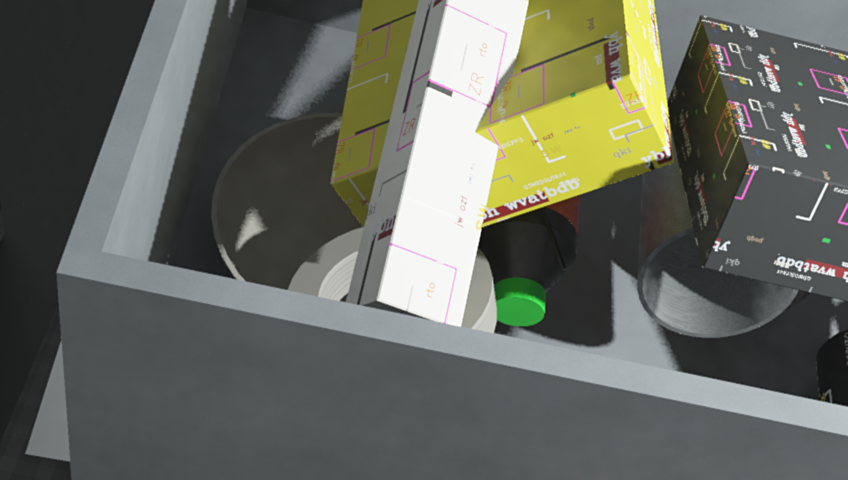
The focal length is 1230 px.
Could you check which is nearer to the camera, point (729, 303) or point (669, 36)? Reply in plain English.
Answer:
Point (729, 303) is the nearer one.
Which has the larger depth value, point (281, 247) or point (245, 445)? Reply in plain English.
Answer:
Point (281, 247) is more distant.
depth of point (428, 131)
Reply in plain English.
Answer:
I'd say 57.6 centimetres.
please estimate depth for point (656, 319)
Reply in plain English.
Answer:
It's roughly 69.7 centimetres from the lens.
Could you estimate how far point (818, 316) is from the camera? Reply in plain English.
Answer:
It's 81.8 centimetres away.
